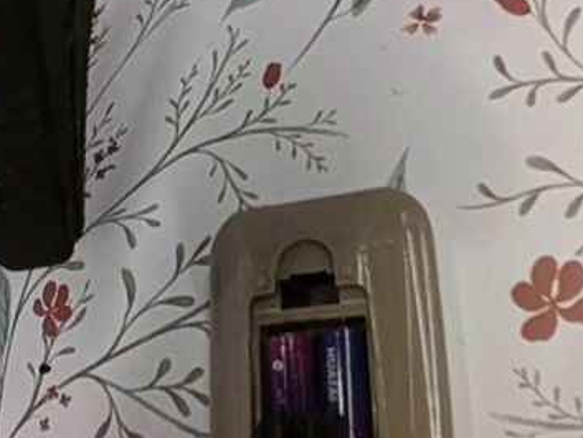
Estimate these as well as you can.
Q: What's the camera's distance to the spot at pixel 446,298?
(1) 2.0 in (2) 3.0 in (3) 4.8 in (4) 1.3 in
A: 3
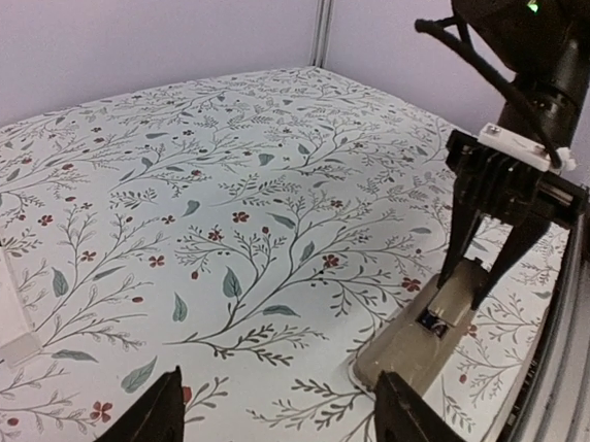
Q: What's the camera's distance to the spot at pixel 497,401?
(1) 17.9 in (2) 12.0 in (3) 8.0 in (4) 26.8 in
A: 3
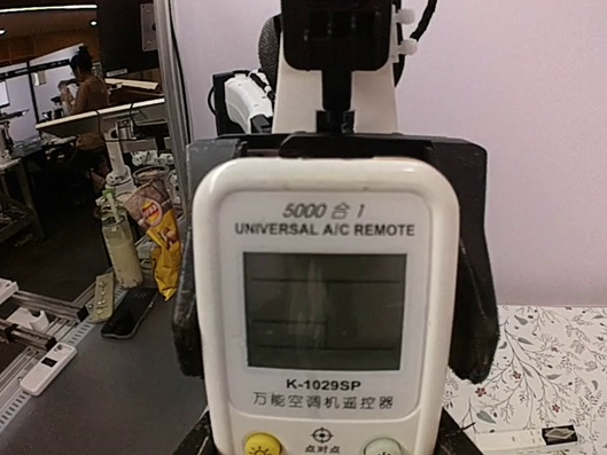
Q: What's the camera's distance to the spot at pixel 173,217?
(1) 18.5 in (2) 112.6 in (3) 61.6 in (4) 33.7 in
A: 4
